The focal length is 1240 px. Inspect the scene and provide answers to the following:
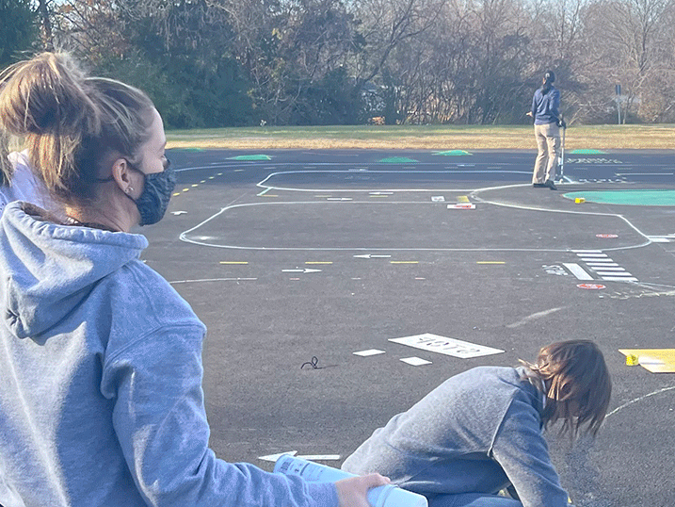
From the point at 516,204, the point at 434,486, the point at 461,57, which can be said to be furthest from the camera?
the point at 461,57

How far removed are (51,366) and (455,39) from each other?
56.5 meters

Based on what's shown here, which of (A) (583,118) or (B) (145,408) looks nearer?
(B) (145,408)

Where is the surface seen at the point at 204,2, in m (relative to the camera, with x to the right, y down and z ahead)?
(-5.28, -9.89, 50.20)

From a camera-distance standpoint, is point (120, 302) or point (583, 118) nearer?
point (120, 302)

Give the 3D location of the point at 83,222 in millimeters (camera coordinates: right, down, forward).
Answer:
(-432, -51, 2118)

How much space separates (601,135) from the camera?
3899cm

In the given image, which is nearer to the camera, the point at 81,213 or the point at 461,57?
the point at 81,213

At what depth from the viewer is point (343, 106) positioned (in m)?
53.9

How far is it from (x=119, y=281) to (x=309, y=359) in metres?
6.62

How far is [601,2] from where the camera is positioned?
7850cm

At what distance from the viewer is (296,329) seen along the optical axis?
9.72 m

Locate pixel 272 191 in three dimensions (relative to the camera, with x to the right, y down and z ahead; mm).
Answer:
(-1120, -1046, 21499)

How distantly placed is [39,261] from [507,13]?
65.7 m

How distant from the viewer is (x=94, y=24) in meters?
49.4

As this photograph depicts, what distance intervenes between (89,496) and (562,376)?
2.39m

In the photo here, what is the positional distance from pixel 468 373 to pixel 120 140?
2.48 m

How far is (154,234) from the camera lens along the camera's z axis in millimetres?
15867

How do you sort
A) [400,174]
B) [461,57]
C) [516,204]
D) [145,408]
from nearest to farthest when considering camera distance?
1. [145,408]
2. [516,204]
3. [400,174]
4. [461,57]

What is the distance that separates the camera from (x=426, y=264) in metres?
13.1

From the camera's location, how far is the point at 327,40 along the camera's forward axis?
53464 mm

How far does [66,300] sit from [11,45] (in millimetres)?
26753

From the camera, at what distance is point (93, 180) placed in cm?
212
